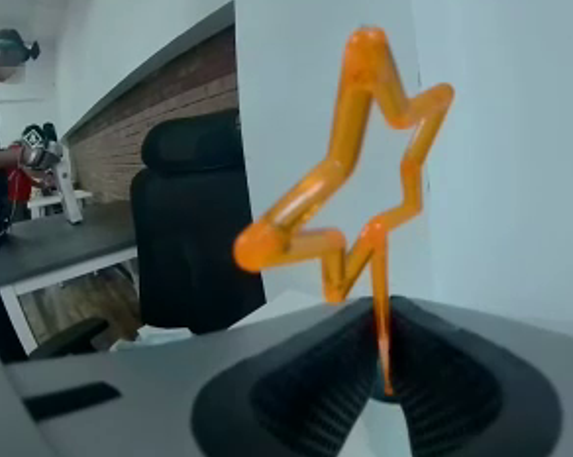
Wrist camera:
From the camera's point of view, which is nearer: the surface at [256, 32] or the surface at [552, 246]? the surface at [552, 246]
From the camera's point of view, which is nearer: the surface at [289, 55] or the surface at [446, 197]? the surface at [446, 197]
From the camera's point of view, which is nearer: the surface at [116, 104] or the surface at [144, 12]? the surface at [144, 12]
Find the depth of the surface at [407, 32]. around 11.7 inches
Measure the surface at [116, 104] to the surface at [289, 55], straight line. around 72.8 inches
